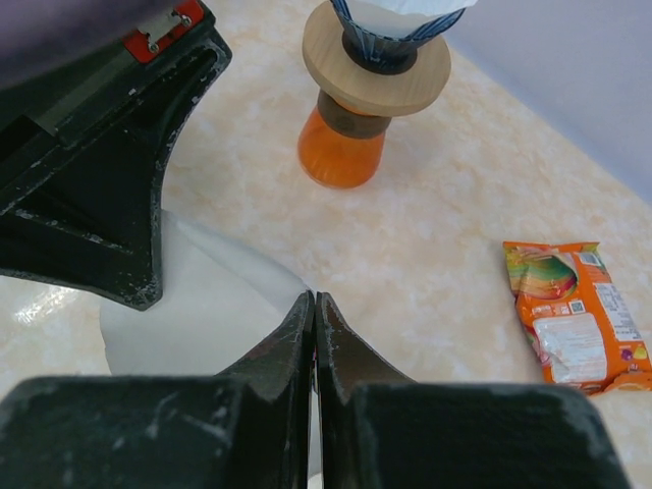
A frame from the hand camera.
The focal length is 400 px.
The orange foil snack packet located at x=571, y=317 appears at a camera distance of 37.7 cm.
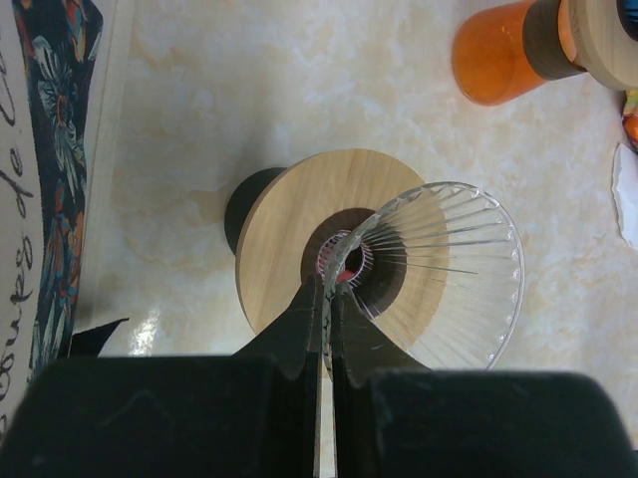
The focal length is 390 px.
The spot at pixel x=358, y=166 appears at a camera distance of 19.1 cm.
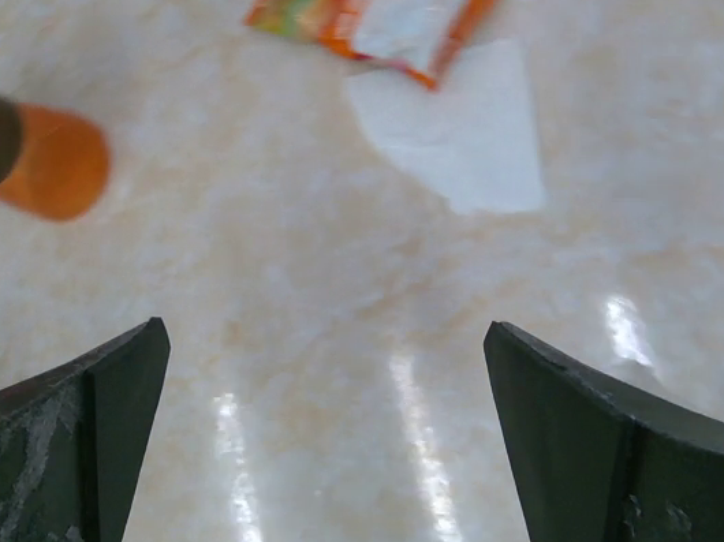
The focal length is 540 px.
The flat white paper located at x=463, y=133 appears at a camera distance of 34.2 cm.
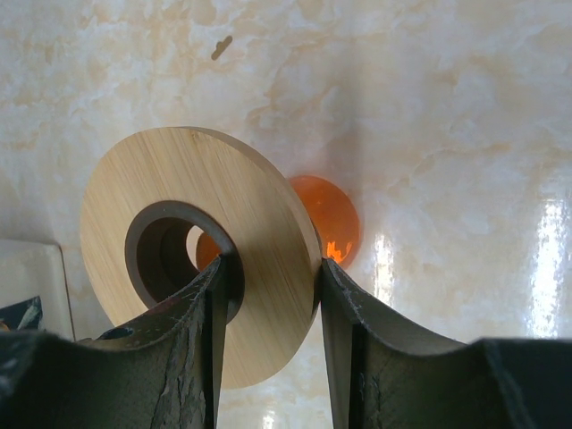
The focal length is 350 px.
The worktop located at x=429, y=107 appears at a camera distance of 24.3 cm.
